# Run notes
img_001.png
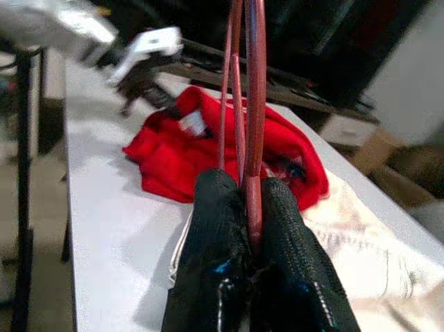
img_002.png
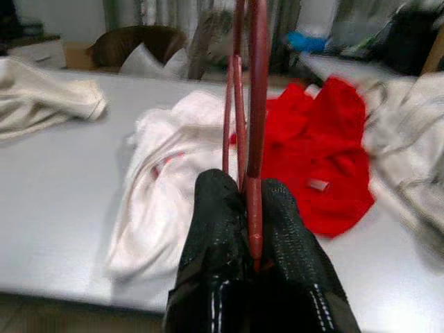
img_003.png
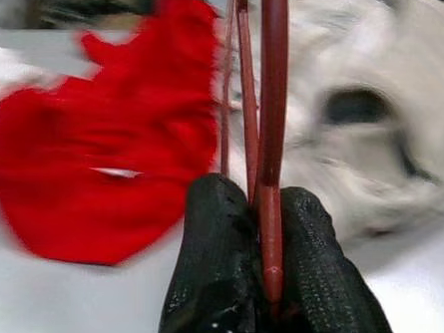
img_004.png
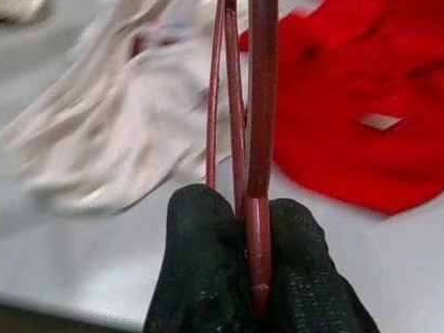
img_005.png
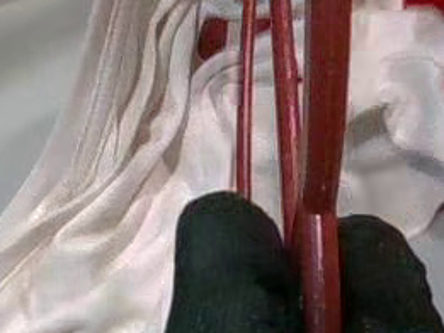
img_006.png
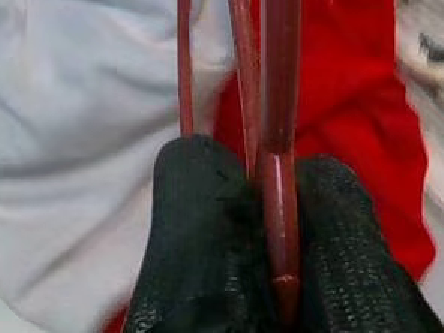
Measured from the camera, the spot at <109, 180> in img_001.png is 37.6 centimetres away.
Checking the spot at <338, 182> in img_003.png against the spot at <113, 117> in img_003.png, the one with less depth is the spot at <338, 182> in img_003.png.
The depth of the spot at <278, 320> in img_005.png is 6.6 centimetres.
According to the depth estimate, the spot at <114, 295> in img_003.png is 23.5 centimetres from the camera.
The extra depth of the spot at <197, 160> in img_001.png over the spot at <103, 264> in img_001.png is 13.9 centimetres.
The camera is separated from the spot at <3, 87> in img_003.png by 43.6 centimetres.
